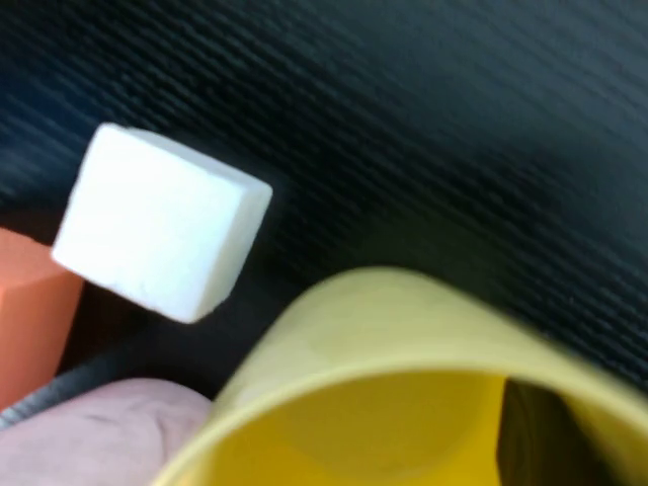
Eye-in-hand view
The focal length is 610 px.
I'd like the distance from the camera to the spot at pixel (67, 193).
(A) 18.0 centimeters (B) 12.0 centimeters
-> A
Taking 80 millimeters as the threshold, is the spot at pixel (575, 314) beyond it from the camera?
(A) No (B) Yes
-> B
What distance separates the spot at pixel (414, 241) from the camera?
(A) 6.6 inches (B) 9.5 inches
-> A
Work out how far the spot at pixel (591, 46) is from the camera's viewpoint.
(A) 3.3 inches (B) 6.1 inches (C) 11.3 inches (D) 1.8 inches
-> B
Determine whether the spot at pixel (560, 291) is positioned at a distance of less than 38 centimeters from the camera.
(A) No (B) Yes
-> B
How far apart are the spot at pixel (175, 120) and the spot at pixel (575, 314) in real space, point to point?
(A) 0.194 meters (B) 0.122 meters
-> B
